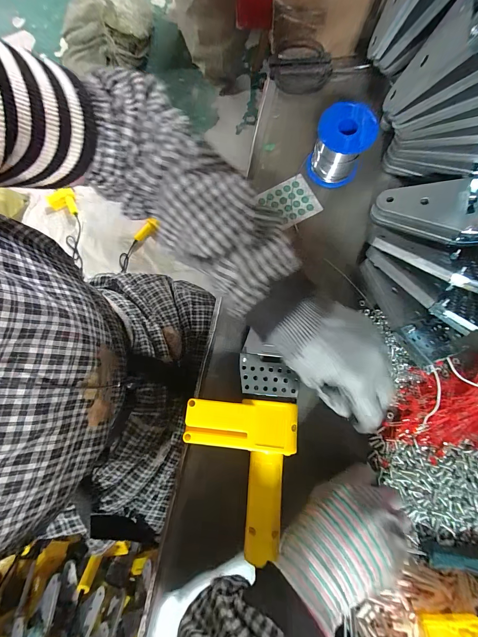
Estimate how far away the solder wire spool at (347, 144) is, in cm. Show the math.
Edge pixels: (355, 101), (330, 188)
Actual span ≈ 11.1 cm
Span in the image = √((355 - 330)² + (188 - 101)²) = 91 px
Focal length ≈ 280 px
Depth = focal length · actual span / span in the image = 280 · 11.1 / 91 = 34.2 cm
